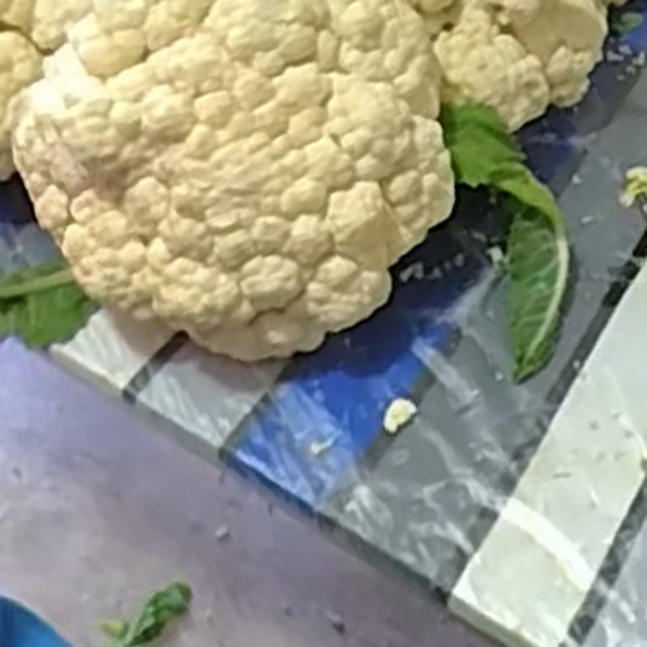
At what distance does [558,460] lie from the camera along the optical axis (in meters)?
0.519

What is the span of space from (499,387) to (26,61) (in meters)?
0.273

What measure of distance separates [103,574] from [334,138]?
0.552 metres

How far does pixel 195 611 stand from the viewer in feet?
3.051

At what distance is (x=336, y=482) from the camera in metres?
0.517

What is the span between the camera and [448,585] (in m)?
0.494

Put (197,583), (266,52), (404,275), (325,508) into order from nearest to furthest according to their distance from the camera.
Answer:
(266,52), (325,508), (404,275), (197,583)

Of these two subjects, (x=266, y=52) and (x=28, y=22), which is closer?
(x=266, y=52)

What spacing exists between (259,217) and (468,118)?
12.9cm

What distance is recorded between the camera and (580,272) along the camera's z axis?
0.573 metres

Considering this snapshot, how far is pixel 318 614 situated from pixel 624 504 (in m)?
0.470

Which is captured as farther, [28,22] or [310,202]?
[28,22]

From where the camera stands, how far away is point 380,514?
508 mm

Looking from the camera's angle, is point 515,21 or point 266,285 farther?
point 515,21

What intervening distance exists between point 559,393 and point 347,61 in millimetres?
187

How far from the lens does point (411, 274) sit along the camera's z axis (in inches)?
22.63

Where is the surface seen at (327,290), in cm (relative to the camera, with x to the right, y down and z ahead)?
(0.2, -1.5, 49.5)

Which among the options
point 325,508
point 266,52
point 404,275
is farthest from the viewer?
point 404,275

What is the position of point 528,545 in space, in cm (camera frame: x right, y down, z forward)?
(8.8, 9.4, 49.5)

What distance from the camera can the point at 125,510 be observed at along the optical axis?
96.3 centimetres

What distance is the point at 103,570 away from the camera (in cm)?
92.7

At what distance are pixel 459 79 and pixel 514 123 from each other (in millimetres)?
36

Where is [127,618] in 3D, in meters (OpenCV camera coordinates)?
(-0.147, 0.222, 0.921)
